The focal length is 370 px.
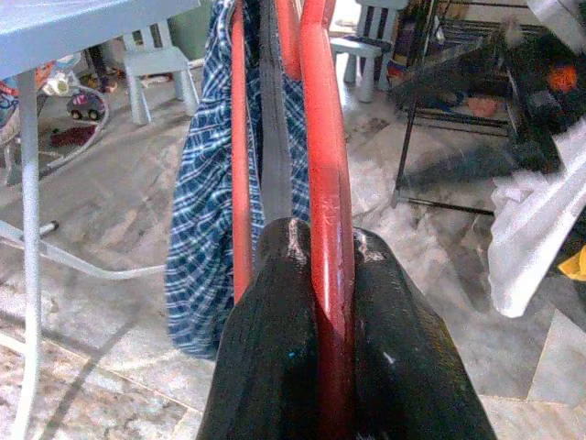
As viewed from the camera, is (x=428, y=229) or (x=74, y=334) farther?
(x=428, y=229)

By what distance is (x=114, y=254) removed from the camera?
114.7cm

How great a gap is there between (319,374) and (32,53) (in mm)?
559

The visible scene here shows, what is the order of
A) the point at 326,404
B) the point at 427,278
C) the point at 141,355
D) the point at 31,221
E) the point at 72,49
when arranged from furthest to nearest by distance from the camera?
the point at 427,278 → the point at 141,355 → the point at 31,221 → the point at 72,49 → the point at 326,404

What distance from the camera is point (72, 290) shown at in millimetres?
1038

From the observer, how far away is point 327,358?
6.3 cm

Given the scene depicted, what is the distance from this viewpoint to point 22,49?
0.44 meters

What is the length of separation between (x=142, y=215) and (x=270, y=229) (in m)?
1.32

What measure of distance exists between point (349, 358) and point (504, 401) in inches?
39.35

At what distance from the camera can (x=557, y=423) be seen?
32.30 inches

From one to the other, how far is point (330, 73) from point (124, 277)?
101.0cm

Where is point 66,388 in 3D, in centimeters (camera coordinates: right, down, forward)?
(-51.9, 38.0, 83.8)

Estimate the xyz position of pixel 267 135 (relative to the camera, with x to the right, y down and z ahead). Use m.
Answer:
(-0.015, -0.045, 0.199)

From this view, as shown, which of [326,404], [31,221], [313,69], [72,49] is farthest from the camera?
[31,221]

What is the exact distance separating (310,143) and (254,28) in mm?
145

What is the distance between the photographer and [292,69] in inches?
4.48

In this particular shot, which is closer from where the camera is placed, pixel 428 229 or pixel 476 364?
pixel 476 364

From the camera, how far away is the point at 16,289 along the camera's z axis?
103.4 cm

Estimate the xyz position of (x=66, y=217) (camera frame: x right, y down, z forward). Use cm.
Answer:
(-78.9, -0.9, 127.3)

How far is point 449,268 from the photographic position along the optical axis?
3.801ft

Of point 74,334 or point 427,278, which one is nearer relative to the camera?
point 74,334

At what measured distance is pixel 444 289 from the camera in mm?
1092
